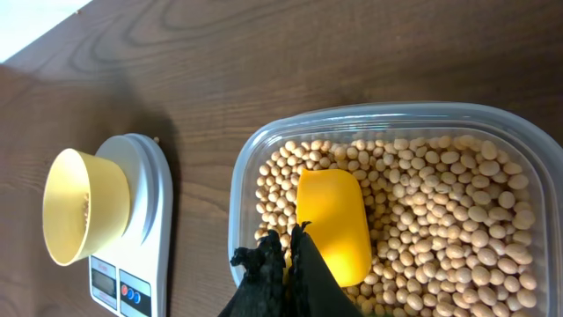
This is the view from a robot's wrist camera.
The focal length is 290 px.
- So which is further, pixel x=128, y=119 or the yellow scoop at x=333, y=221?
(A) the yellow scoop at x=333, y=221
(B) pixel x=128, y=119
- B
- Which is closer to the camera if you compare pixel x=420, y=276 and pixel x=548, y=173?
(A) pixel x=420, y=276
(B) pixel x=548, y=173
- B
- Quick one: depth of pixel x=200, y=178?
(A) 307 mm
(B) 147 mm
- A
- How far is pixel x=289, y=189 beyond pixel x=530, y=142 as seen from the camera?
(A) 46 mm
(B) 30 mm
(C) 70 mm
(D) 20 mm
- C
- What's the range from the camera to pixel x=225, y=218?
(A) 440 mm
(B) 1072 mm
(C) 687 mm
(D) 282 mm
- D
